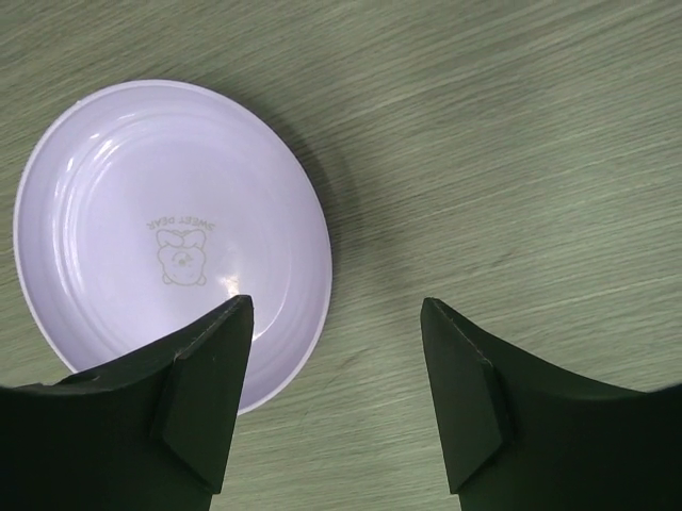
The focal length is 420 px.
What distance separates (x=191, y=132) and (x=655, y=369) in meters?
0.287

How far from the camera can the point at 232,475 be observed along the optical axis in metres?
0.284

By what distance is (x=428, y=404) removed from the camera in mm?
249

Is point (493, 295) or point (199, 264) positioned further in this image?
point (199, 264)

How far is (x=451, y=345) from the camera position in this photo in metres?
0.109

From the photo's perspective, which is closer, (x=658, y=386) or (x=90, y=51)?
(x=658, y=386)

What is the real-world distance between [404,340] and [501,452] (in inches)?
6.68

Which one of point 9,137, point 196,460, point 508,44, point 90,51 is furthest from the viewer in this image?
point 9,137

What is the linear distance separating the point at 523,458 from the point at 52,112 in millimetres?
310

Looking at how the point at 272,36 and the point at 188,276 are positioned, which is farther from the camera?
the point at 188,276

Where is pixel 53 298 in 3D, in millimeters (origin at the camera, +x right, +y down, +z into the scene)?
(-181, 27, 259)

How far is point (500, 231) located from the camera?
22.4cm

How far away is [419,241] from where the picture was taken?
0.232 m

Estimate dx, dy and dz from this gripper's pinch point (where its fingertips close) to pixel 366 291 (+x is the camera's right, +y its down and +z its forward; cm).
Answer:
(1.6, 0.3, 9.4)

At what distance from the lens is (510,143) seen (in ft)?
0.705

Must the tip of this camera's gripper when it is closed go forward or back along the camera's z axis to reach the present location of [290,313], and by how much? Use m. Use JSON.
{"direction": "forward", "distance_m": 0.094}

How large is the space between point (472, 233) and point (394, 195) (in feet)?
0.154

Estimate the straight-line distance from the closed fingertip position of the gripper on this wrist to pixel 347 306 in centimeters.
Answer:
9.9

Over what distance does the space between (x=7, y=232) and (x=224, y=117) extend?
184 mm

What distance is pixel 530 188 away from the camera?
0.712 feet

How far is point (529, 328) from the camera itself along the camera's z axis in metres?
0.230

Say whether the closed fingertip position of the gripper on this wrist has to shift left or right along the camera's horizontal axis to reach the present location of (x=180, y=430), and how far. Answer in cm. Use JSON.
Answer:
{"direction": "left", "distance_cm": 3.0}

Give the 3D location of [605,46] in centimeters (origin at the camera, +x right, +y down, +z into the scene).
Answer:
(12.7, -10.1, 20.0)

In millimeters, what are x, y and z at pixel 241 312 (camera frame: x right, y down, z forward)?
(-32, 18, 134)

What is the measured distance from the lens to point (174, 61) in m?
0.239

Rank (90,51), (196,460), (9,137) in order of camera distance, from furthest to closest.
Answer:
(9,137), (90,51), (196,460)

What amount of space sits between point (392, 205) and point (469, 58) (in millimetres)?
85
